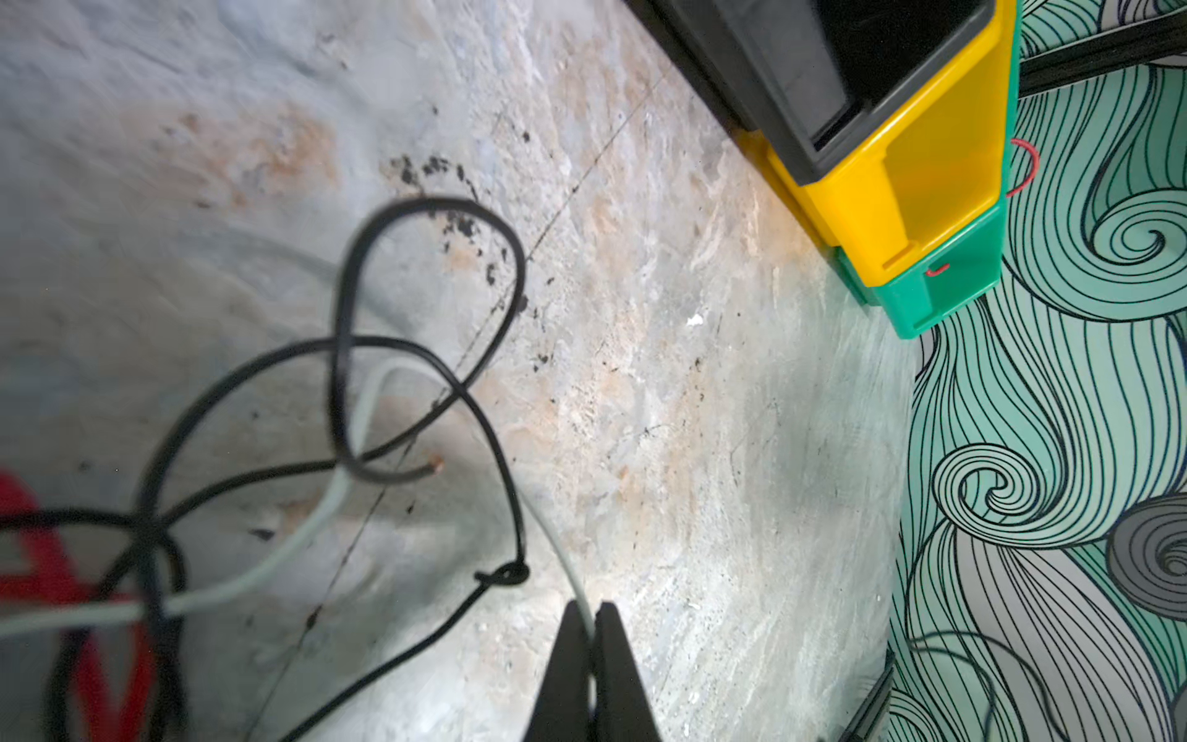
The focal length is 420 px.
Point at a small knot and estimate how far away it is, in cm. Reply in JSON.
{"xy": [513, 573], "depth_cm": 11.4}
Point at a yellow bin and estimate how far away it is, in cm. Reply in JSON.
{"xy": [941, 187], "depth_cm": 23.0}
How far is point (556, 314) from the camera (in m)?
0.12
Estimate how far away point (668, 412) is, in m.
0.16
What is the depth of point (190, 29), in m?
0.06
